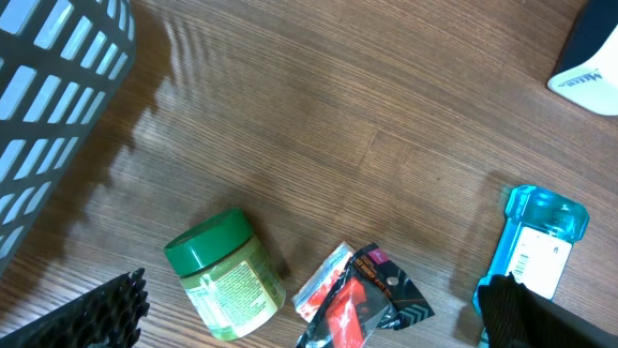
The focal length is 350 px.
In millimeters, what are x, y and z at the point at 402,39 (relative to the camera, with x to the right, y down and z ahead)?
(87, -126, 321)

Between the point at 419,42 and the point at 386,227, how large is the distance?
0.583 ft

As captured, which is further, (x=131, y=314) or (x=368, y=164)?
(x=368, y=164)

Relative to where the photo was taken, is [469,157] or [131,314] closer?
[131,314]

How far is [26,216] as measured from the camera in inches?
9.31

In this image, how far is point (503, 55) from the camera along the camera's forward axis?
0.338 m

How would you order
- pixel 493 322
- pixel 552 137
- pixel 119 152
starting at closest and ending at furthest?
pixel 493 322 < pixel 119 152 < pixel 552 137

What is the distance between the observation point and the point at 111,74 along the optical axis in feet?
0.781

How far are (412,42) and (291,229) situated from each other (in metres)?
0.208

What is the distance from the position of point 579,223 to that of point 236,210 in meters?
0.314

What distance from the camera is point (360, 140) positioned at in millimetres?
322

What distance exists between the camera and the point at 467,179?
34.1cm

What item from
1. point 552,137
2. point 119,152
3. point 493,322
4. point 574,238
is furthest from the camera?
point 552,137

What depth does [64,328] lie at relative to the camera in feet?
0.227

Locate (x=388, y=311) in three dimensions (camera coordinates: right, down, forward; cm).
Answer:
(6.6, 11.4, 28.9)

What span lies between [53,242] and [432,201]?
1.108 feet

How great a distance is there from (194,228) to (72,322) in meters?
0.223

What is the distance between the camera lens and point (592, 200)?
36.5cm

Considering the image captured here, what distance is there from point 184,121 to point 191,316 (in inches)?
6.78

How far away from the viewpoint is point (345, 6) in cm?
31.2

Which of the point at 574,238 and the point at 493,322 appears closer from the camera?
the point at 493,322

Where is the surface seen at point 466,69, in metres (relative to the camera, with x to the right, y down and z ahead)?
(0.153, -0.102, 0.333)

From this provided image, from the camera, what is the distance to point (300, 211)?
318mm
